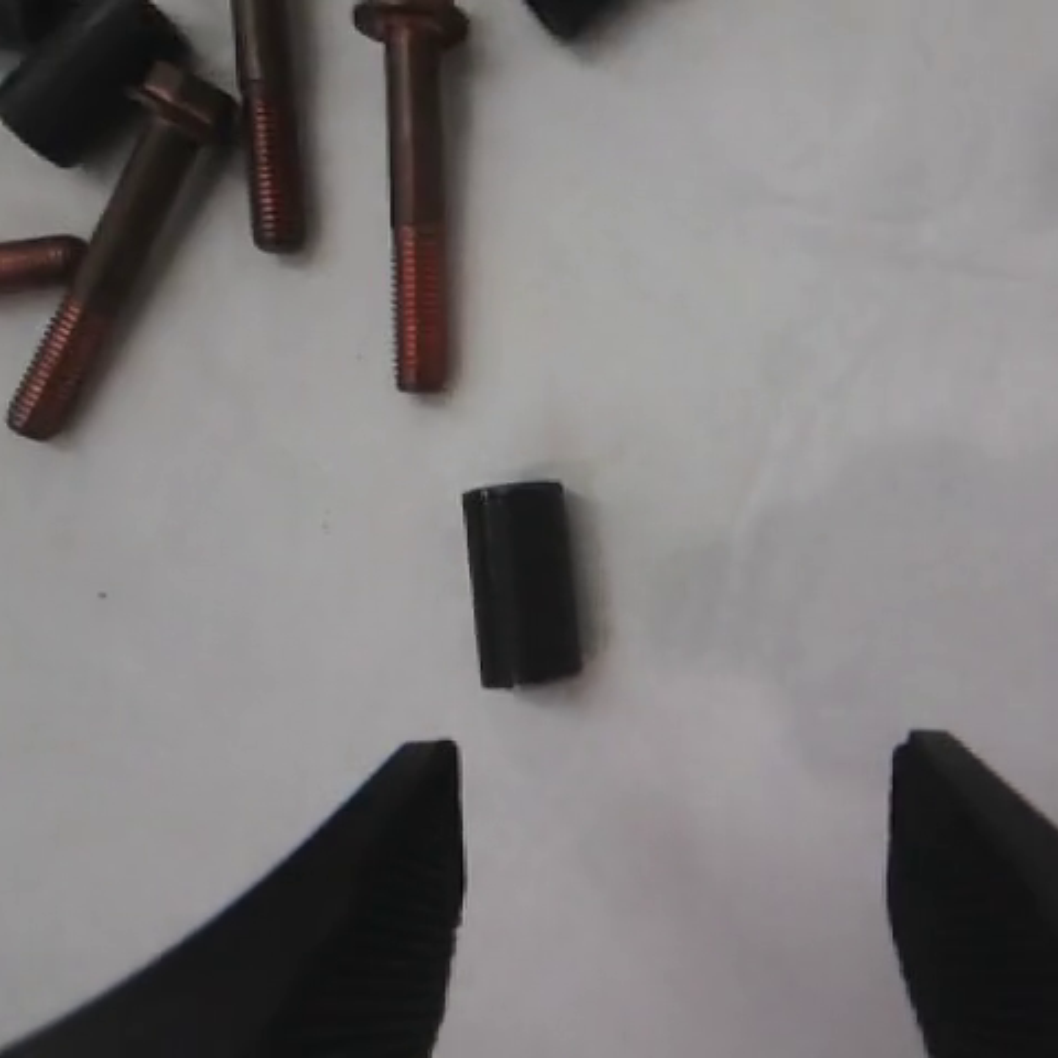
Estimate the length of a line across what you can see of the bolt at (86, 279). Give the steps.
Physical size ~ 7.5 cm
Edges: (8, 420), (200, 77)
Size in pixels = sqrt((200 - 8)**2 + (420 - 77)**2) = 393 px
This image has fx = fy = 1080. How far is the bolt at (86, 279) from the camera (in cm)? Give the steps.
Depth = focal length * physical size / size in pixels = 1080 * 7.5 / 393 = 20.6 cm
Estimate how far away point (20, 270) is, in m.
0.21
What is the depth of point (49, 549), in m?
0.21
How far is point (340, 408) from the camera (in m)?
0.21
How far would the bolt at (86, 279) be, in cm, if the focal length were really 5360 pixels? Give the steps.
Depth = focal length * physical size / size in pixels = 5360 * 7.5 / 393 = 102.3 cm
